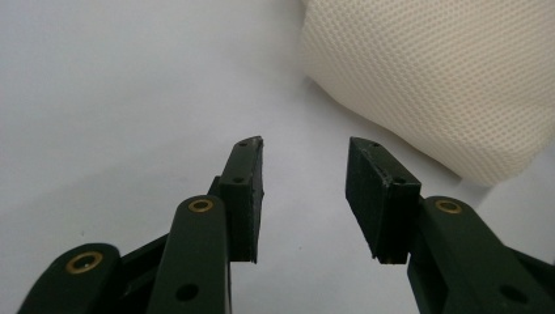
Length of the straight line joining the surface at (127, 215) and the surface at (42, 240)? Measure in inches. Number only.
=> 1.5
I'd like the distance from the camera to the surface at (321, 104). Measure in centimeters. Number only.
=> 23.0
